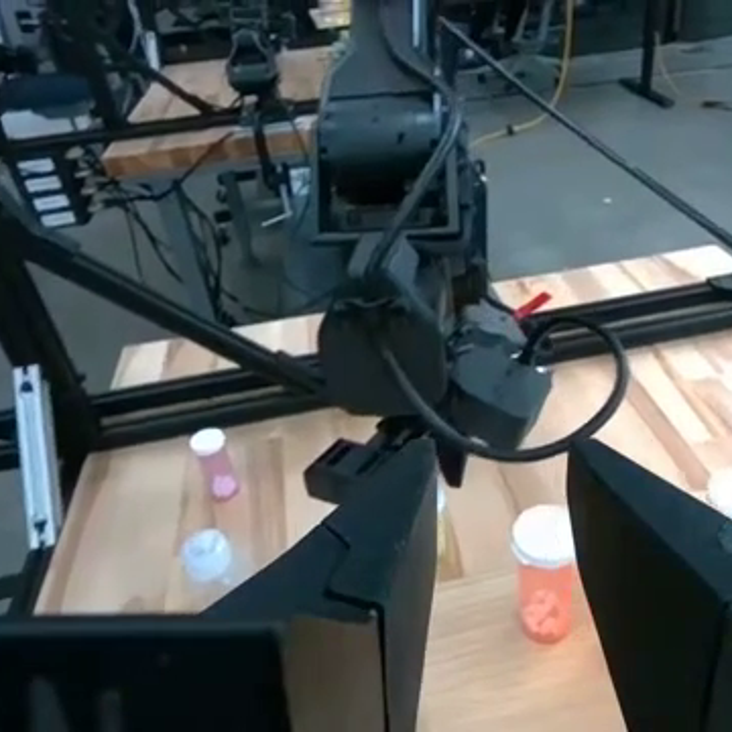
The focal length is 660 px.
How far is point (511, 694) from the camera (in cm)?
26.7
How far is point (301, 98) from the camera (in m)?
1.521
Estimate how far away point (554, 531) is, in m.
0.257
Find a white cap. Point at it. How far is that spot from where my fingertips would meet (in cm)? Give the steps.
Where the fingertips would meet: at (518, 474), depth ≈ 10.9 cm
White cap: at (541, 527), depth ≈ 25.9 cm
Ahead = object depth − fingertip depth = 25.9 − 10.9 = 15.0 cm
Right of the fingertips ≈ 2.4 cm
Down from the fingertips ≈ 4.7 cm
Straight-line distance = √(ahead² + right² + down²) = √(15.0² + 2.4² + 4.7²) = 15.9 cm
